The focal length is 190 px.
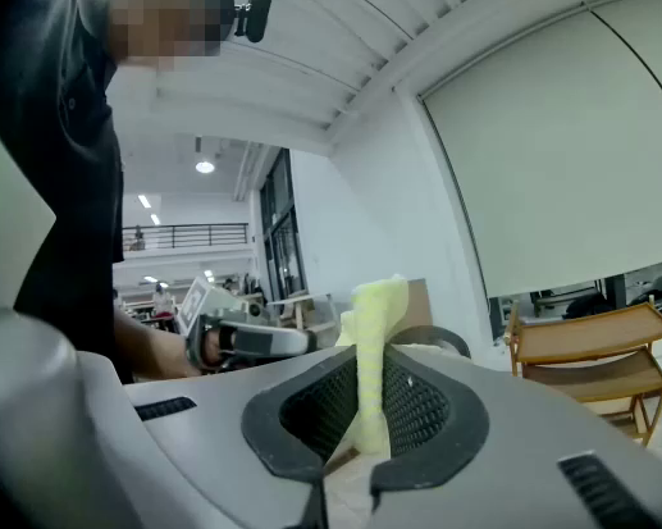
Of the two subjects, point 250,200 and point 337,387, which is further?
point 250,200

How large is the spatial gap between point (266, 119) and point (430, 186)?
1691 mm

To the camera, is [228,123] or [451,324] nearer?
[451,324]

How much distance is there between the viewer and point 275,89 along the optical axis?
1378 millimetres

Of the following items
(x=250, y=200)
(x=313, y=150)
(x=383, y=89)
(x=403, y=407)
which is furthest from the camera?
(x=250, y=200)

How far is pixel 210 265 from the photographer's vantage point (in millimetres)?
5848

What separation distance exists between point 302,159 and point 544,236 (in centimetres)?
306.9

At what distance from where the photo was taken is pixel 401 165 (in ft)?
4.38

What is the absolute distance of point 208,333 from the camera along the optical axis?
20.6 cm

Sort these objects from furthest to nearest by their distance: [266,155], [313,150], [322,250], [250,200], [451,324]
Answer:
[250,200], [266,155], [322,250], [313,150], [451,324]

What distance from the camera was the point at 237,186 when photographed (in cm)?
594.2

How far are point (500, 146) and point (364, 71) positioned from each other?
1341 millimetres

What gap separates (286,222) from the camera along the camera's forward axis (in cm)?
428.7

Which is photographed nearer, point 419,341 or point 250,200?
point 419,341

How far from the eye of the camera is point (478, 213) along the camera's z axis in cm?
105.2

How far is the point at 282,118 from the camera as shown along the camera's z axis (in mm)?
1724

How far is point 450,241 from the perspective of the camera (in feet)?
3.54

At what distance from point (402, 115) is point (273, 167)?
467.2 cm

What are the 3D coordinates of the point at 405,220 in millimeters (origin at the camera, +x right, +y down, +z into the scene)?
(561, -332, 1374)

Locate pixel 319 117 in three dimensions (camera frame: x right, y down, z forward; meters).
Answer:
(-0.184, -1.587, 1.799)

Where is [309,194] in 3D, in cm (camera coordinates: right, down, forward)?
(-32.7, -98.7, 265.9)

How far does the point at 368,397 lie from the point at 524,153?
59.25 inches

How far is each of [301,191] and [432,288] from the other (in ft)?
7.88
